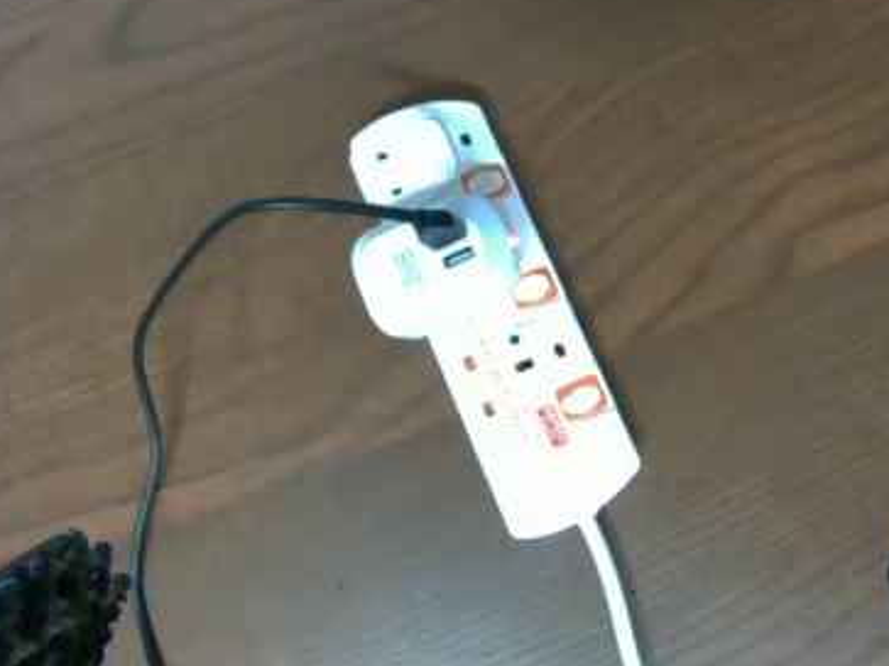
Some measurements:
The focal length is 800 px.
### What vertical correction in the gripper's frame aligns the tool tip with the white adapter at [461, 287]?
In the tool frame, the vertical correction needed to align with the white adapter at [461, 287] is 7.0 centimeters down.

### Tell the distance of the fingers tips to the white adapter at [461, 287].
The fingertips are 24.2 centimeters from the white adapter at [461, 287].

